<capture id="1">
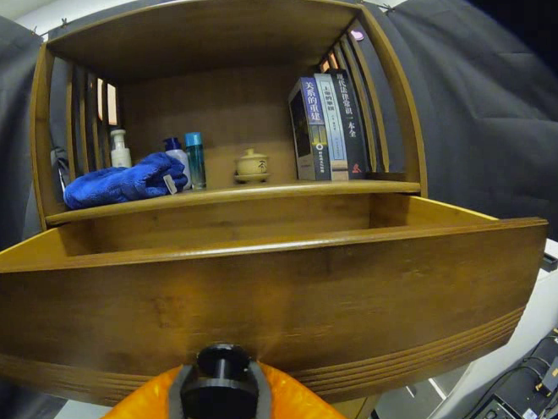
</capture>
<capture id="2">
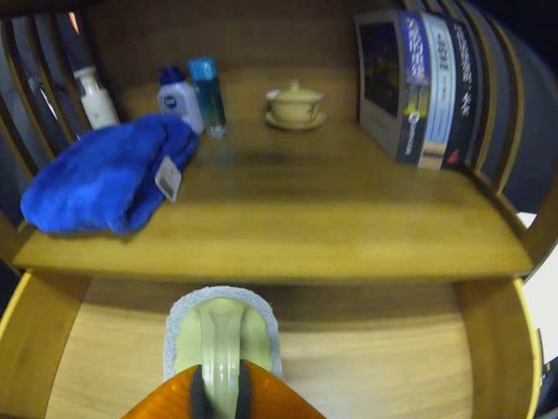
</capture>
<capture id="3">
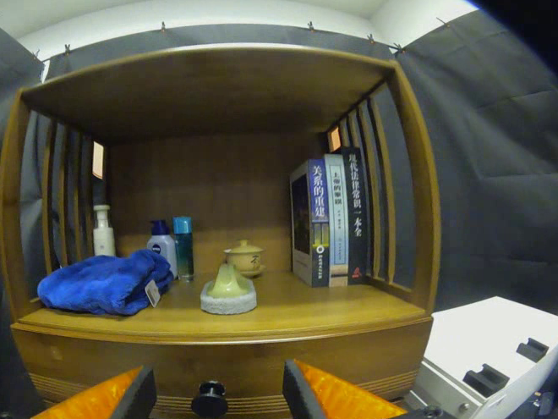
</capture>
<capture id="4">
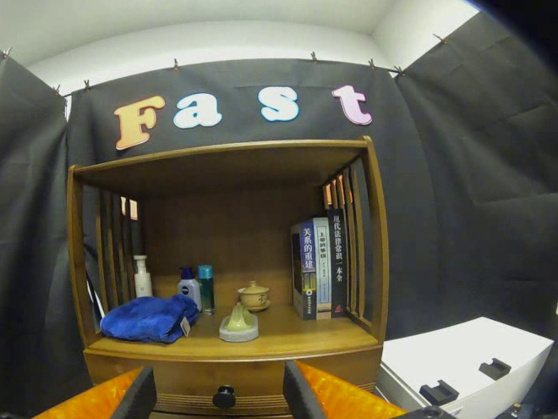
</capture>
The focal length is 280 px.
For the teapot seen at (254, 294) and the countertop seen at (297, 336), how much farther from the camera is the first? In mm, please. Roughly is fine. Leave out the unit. 196
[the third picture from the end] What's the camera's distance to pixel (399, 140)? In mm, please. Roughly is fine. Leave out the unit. 318
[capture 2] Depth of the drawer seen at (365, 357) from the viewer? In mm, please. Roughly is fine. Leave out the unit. 232
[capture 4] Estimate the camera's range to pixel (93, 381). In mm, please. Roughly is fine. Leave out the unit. 346
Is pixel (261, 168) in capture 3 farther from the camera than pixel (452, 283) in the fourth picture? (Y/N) N.
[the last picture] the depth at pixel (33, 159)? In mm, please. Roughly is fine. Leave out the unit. 921
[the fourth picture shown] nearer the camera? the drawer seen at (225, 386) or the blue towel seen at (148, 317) drawer
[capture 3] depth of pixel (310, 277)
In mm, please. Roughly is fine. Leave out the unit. 481
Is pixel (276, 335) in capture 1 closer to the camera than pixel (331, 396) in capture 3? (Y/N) N.
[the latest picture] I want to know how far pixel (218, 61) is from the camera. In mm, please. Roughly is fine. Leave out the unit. 1476
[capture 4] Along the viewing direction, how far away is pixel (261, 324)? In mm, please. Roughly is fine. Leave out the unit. 583
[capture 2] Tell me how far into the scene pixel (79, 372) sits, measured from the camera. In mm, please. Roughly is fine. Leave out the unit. 185
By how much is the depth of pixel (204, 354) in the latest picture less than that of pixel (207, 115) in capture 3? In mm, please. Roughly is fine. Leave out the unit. 140
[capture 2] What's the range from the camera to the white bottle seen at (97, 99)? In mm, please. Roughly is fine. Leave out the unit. 328
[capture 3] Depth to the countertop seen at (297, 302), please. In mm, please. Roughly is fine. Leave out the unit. 384
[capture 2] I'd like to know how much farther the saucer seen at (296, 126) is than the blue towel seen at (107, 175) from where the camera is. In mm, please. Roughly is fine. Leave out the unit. 185
